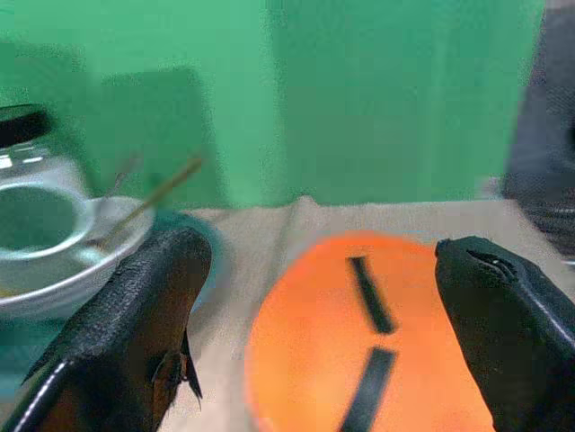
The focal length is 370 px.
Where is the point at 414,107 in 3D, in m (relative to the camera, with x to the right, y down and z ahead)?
(0.135, -0.117, 0.394)

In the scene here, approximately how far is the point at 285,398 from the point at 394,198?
0.938 feet

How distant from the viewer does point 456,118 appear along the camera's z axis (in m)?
0.395

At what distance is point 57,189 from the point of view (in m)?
0.303

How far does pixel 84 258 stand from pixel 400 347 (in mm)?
250

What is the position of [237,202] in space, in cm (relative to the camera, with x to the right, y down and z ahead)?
(-6.7, -1.7, 47.0)

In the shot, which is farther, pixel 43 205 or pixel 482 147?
pixel 482 147

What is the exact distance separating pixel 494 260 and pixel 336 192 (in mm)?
375

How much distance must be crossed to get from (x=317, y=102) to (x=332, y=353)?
262 mm

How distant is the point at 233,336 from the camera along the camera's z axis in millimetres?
296

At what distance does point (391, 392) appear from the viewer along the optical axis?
0.779 ft

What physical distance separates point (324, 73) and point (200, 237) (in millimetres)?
335

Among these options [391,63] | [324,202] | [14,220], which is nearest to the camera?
[14,220]

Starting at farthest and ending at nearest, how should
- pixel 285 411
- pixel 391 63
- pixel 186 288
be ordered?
pixel 391 63 → pixel 285 411 → pixel 186 288

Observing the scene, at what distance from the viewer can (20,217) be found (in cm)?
30.4

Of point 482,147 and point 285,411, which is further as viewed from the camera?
point 482,147

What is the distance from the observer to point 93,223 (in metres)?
0.362

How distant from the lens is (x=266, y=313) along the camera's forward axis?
0.301 m

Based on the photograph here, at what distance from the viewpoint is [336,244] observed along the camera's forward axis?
373 mm

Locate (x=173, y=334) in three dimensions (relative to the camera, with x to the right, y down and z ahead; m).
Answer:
(-0.024, 0.025, 0.077)

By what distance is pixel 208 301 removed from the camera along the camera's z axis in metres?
0.335

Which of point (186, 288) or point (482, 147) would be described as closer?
point (186, 288)

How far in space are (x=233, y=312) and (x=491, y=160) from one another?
332 millimetres
